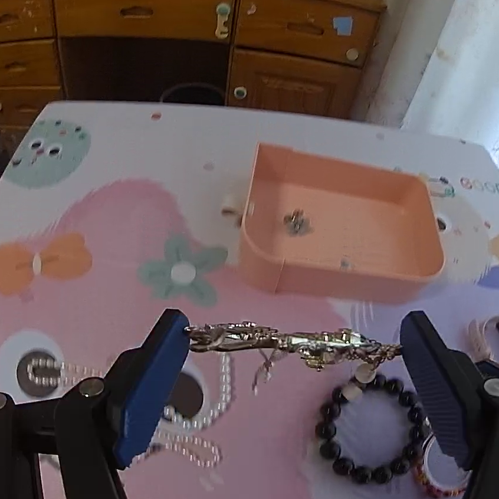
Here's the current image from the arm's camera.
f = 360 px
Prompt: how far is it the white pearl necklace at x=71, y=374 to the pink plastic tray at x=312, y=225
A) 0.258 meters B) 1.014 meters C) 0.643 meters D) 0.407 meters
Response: A

